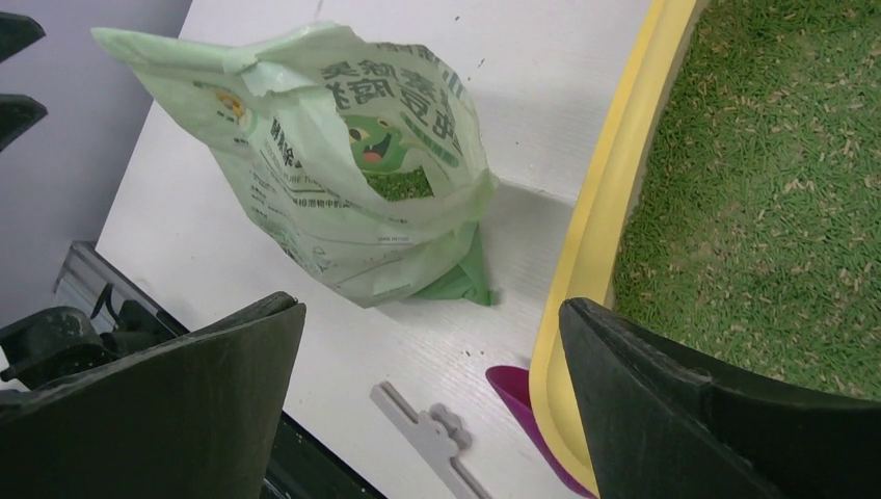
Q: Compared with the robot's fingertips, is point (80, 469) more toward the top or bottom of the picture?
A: bottom
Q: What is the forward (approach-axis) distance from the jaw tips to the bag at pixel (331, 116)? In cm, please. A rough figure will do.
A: 10 centimeters
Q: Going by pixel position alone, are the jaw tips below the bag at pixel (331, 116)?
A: yes
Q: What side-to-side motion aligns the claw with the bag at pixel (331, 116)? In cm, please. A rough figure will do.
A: 5 centimeters left
